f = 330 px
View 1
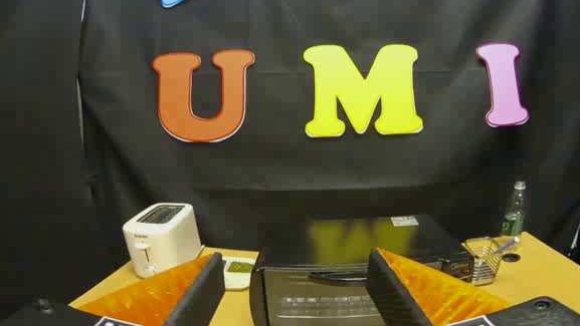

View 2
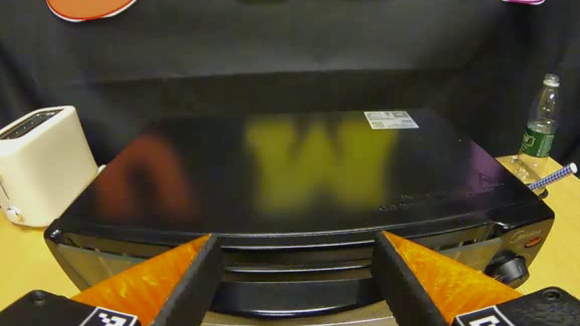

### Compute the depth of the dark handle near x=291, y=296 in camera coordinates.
0.149 m

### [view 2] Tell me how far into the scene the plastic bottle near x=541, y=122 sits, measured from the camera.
0.397 m

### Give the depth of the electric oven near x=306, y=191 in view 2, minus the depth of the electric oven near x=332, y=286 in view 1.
-0.235 m

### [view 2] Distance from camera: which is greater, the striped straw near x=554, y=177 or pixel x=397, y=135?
the striped straw near x=554, y=177

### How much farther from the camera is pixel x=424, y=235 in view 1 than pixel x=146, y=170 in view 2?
0.287 m

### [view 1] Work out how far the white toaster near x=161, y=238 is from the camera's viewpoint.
0.593 m

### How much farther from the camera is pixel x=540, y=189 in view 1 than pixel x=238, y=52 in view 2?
0.258 m

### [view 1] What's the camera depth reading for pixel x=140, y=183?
0.883 m

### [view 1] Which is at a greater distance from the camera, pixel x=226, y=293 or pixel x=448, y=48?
pixel x=448, y=48

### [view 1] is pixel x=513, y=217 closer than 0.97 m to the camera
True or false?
true

